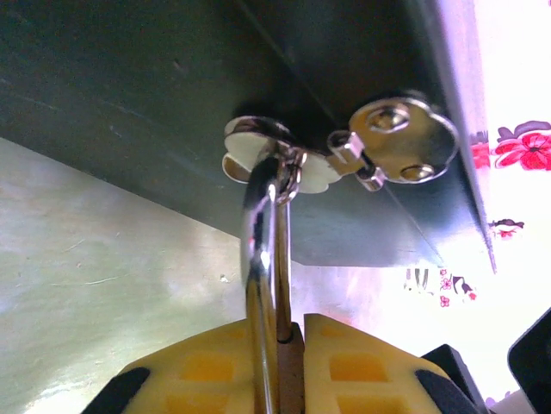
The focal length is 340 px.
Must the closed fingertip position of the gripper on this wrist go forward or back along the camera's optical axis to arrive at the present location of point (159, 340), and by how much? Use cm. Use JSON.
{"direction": "forward", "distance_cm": 1.9}

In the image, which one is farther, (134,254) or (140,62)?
(134,254)

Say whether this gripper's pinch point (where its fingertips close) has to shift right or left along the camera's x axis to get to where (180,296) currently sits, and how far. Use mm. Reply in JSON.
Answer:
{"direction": "left", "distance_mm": 35}

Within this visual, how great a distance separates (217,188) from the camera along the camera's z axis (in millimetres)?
92

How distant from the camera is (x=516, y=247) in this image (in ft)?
1.820

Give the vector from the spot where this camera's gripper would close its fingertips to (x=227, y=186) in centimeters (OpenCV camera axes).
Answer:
(-1.4, -3.5, -0.5)

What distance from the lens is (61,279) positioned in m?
0.089

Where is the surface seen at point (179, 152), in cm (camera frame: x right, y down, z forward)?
(-2.1, -1.2, 7.3)

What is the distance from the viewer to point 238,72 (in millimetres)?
46

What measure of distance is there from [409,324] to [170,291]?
1.126 ft

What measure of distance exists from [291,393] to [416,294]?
38.8 cm

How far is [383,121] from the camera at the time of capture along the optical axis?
5.1 centimetres

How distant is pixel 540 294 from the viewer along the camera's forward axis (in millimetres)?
533

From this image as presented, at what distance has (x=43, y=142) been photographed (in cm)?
7.7

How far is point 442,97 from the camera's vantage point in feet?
0.150

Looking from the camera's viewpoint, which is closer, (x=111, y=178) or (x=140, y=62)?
(x=140, y=62)

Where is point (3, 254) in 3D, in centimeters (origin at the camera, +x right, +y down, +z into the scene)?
(-6.4, 1.1, 7.9)

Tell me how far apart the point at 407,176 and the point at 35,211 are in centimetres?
8.9

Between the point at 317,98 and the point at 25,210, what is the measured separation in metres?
0.078

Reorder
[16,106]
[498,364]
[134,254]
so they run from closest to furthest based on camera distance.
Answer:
[16,106] < [134,254] < [498,364]

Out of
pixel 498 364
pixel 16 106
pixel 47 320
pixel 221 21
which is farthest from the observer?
pixel 498 364

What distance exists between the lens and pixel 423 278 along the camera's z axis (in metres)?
0.405

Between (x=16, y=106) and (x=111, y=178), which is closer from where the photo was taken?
(x=16, y=106)

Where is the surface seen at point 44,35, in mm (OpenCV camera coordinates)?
(-30, -22, 44)

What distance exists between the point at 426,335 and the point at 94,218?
0.481 metres

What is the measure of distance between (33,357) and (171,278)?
0.044 metres

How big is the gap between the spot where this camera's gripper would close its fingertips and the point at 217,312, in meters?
0.050
